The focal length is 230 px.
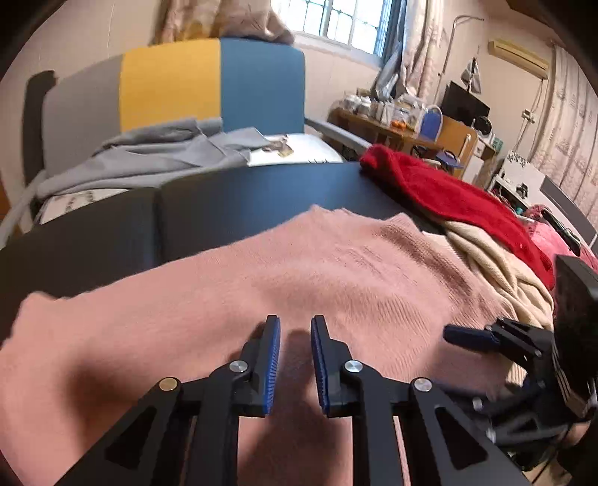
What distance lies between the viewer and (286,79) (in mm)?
731

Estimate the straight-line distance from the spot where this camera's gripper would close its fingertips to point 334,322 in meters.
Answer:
0.03

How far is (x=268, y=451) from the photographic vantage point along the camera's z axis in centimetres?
8.5

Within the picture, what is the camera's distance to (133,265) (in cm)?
20.3

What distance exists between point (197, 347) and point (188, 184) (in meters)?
0.30

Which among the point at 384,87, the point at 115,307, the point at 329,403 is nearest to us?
the point at 329,403

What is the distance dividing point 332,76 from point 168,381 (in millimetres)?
1488

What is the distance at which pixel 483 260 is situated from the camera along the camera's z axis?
0.24 metres

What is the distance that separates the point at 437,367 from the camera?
0.450ft

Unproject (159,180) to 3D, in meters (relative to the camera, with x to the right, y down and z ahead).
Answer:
(-0.352, -0.208, 0.502)

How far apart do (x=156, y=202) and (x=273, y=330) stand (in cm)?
28.8

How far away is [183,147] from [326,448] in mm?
766

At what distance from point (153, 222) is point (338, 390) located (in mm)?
285

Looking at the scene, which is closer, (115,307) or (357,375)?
(357,375)

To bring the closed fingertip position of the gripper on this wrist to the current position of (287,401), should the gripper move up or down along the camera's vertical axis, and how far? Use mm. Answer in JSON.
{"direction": "down", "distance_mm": 39}

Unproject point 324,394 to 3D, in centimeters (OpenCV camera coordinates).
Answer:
(1.0, 4.5, 6.8)

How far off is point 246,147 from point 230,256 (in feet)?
1.82

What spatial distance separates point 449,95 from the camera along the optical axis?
1.38 m

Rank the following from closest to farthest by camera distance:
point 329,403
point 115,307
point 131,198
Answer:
point 329,403 → point 115,307 → point 131,198

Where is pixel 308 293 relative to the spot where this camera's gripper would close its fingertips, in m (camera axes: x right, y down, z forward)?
(0.009, -0.014, 0.017)

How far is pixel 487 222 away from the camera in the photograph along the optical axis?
0.29m

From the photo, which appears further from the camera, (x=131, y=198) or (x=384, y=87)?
(x=384, y=87)

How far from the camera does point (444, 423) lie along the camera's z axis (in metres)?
0.05

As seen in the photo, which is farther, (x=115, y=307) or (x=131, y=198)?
(x=131, y=198)

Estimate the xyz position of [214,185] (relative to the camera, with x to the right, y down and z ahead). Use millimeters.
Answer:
(-124, -117, 332)

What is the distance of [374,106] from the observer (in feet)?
3.45

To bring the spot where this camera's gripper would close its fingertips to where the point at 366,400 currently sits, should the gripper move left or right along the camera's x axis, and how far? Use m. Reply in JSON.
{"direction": "right", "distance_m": 0.022}
